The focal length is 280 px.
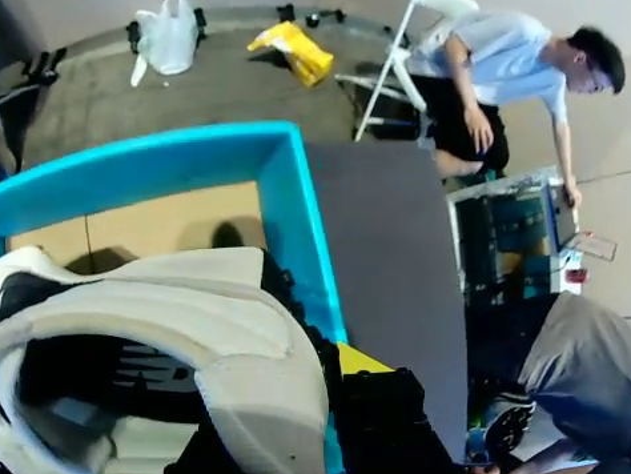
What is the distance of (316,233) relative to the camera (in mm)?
198

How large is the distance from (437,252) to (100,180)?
1.509 feet

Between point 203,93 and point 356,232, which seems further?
point 203,93

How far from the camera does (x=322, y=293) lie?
20.3 centimetres

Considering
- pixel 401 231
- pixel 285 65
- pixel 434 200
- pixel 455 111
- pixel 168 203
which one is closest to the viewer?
pixel 168 203

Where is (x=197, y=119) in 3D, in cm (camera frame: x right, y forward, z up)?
(-50.4, 105.3, 50.7)

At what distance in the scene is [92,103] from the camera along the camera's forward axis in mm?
860

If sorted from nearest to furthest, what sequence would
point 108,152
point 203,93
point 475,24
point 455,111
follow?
1. point 108,152
2. point 475,24
3. point 455,111
4. point 203,93

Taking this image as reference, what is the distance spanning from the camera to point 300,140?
0.20 metres

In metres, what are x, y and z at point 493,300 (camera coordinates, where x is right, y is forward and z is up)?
(0.868, 1.148, -0.306)

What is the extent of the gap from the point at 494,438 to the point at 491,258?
0.88 metres

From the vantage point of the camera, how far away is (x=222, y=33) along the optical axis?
1.13 m

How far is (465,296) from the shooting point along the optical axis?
1309 millimetres

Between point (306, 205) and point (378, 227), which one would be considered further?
point (378, 227)

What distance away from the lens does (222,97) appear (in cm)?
110.3

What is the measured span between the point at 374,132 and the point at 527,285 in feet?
3.46

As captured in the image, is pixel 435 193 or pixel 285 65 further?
pixel 285 65

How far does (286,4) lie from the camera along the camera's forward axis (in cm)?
115.2

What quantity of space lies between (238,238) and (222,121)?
0.98 m

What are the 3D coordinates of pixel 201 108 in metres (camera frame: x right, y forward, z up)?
(-0.496, 1.063, 0.563)

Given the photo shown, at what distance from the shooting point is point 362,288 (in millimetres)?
373

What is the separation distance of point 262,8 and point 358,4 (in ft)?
1.91

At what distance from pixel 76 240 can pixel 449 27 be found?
1.23 m
